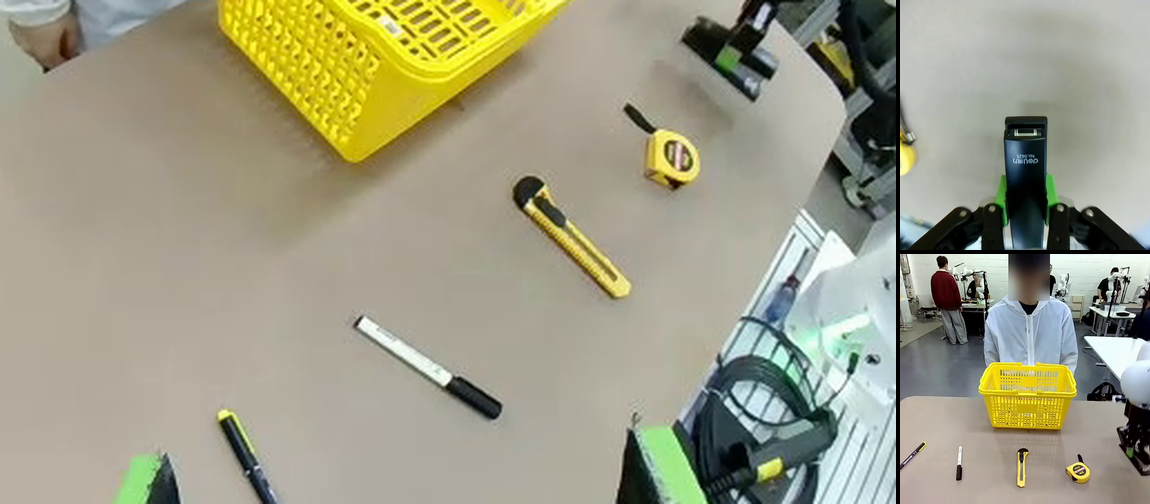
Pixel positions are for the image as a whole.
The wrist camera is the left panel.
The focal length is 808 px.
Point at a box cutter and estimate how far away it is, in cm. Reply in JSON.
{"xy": [574, 237], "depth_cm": 72.9}
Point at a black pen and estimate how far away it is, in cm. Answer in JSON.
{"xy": [264, 492], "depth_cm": 54.8}
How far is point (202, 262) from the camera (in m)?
0.625
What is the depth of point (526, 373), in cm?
66.0
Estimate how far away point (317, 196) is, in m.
0.682
